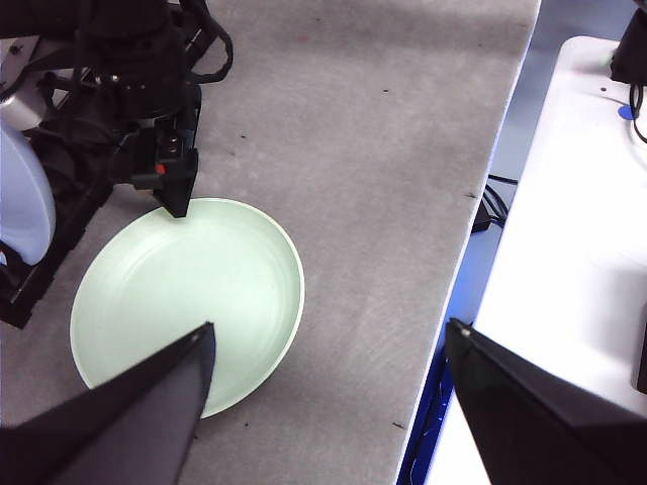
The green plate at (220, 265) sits 0.308 meters from the gripper's fingertips.
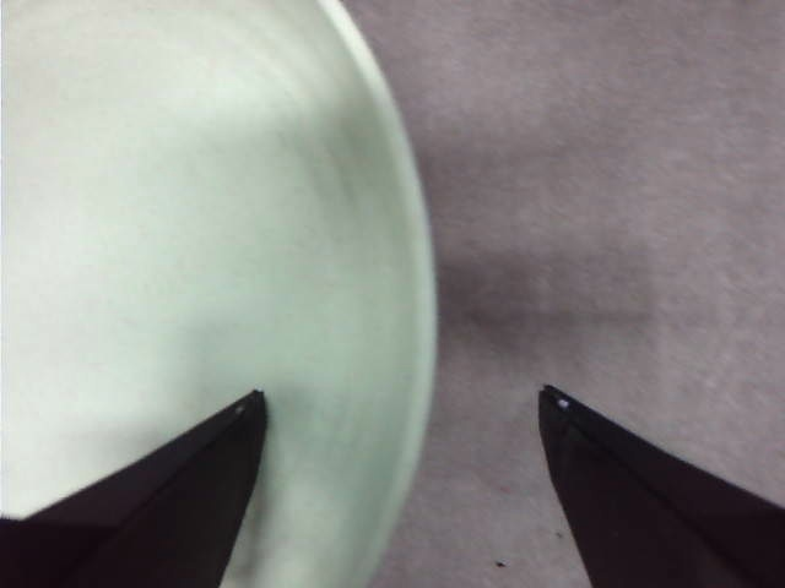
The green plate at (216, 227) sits 0.063 meters from the gripper's fingertips.
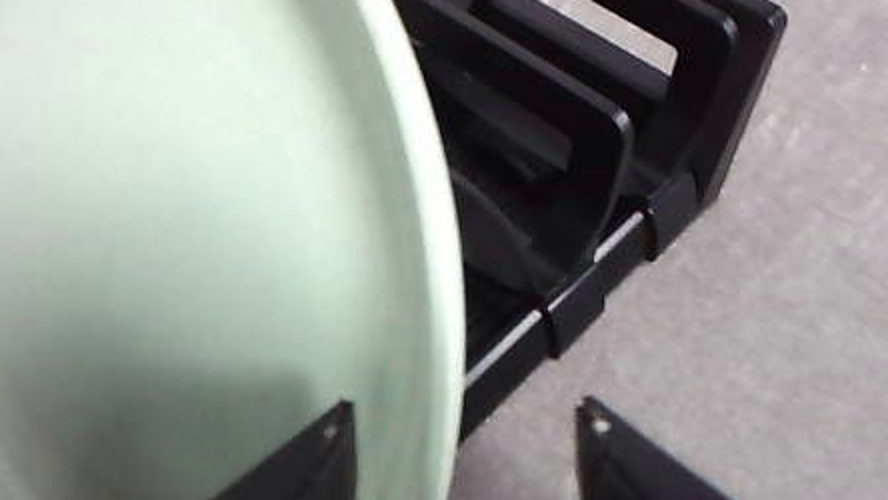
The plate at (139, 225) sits 0.082 meters from the gripper's fingertips.
